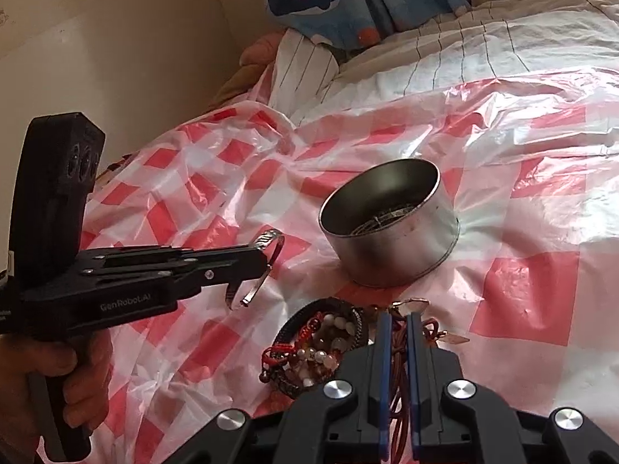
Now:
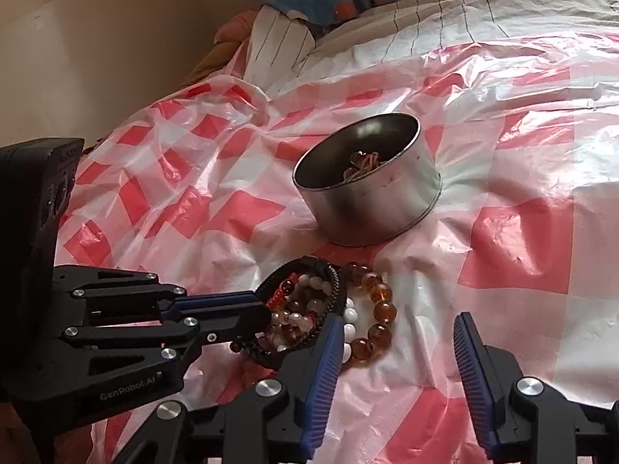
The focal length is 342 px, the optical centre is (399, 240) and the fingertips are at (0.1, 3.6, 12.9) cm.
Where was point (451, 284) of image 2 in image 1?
[463, 332]
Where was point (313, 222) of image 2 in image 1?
[337, 261]
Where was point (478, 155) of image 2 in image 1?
[494, 202]
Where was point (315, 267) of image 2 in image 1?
[339, 308]
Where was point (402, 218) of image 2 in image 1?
[421, 263]
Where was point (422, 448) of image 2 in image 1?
out of view
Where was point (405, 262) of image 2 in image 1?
[422, 308]
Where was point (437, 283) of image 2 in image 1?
[450, 330]
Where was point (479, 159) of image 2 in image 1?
[495, 206]
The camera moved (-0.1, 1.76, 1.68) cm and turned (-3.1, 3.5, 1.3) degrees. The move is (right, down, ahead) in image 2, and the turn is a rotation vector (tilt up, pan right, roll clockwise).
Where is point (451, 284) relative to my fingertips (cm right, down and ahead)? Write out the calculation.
Match in image 1: (463, 332)
Lens distortion: too large to triangulate
Estimated depth ~ 16.8 cm
Right of the camera = (x - centre x) * depth / focal length = (451 - 399) * 16.8 / 342 = 2.6 cm
Down from the camera = (y - centre y) * depth / focal length = (284 - 240) * 16.8 / 342 = 2.2 cm
Offset = (right, down, depth) - fingertips = (2.6, 2.2, 16.8) - (0.1, 3.6, 12.9) = (2.5, -1.4, 3.9) cm
Would the fingertips close on that exact spot? no
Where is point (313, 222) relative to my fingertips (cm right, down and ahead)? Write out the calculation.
Match in image 1: (337, 261)
Lens distortion: small
With the camera's turn undone = (337, 261) rotated by (3.1, -3.5, -1.3) degrees = (316, 244)
Shift in y = 244 - 222 = 22 px
Pixels from centre = 244 - 240 = 4 px
Depth = (focal length * move down - pixels from centre * move ahead) / shift = (342 * 1.76 - 4 * 1.68) / 22 = (601.92 - 6.72) / 22 = 595.2 / 22 = 27.1 cm
Right of the camera ~ -7.0 cm
Down from the camera ~ -1.4 cm
Offset = (right, down, depth) - fingertips = (-7.0, -1.4, 27.1) - (0.1, 3.6, 12.9) = (-7.1, -5.0, 14.2) cm
Would the fingertips close on that exact spot? no
